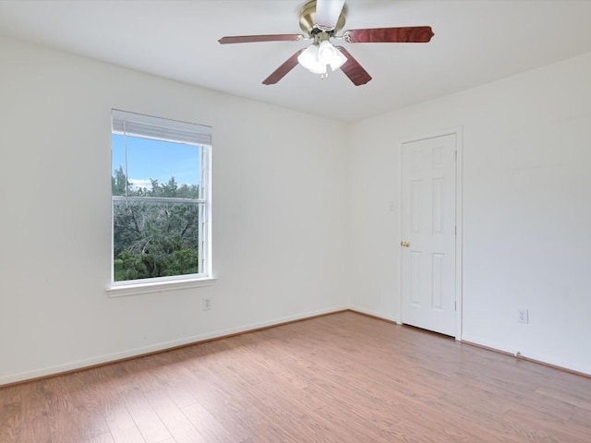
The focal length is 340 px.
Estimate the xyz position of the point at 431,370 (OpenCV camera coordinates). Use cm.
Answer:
(109, 119, 273)

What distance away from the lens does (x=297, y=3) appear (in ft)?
6.59

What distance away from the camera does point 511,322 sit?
3055 mm

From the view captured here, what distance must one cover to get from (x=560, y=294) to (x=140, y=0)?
3686 mm

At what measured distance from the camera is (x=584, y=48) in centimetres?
255

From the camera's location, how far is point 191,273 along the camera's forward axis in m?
3.42

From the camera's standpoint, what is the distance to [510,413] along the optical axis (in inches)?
83.7

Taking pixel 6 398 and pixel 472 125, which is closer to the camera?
pixel 6 398

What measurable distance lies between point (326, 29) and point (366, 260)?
3018 mm

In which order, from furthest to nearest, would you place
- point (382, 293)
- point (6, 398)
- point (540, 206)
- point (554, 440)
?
point (382, 293) > point (540, 206) > point (6, 398) > point (554, 440)

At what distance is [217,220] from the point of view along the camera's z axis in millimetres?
3463

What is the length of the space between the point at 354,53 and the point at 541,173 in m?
1.87

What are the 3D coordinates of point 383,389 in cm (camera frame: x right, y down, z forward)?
(63, 120, 244)

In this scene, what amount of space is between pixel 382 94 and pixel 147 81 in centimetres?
227

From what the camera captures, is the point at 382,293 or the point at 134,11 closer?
the point at 134,11

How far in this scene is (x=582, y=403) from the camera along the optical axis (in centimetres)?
224

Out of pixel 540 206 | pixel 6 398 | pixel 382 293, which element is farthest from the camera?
pixel 382 293

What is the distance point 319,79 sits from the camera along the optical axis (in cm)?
314

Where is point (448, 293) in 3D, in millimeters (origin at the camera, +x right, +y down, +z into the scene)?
(1577, 738, 3523)

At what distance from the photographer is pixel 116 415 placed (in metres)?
2.09

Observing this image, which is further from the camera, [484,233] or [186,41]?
[484,233]

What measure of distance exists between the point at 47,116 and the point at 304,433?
2854 millimetres

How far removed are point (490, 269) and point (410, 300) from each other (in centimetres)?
98
